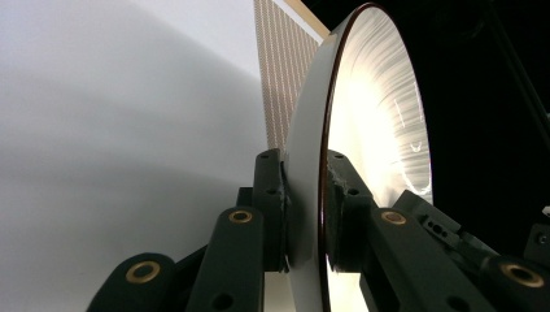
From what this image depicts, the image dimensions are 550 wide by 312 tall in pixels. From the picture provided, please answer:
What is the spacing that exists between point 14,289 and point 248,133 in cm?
17.7

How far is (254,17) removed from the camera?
32.2 centimetres

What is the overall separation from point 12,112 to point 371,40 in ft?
0.639

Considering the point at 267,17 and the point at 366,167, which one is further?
the point at 267,17

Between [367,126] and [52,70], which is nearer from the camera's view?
[52,70]

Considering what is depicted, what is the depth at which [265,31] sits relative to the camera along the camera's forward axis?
330 millimetres

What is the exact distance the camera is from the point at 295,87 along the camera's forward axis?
34.7cm

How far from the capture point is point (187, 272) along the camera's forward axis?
63 mm

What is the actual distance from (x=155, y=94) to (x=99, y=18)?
55 millimetres

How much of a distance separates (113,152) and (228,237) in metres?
0.125

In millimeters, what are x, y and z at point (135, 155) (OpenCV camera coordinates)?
(-83, -1, 167)

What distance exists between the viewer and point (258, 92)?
283 mm

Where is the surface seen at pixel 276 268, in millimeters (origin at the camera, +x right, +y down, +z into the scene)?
(0, 32, 80)

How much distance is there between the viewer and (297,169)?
0.291 ft

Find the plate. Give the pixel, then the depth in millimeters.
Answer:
(378, 130), 215 millimeters

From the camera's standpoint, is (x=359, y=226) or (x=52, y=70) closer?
(x=359, y=226)

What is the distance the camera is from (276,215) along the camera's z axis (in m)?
0.080

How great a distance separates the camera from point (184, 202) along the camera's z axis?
0.600ft
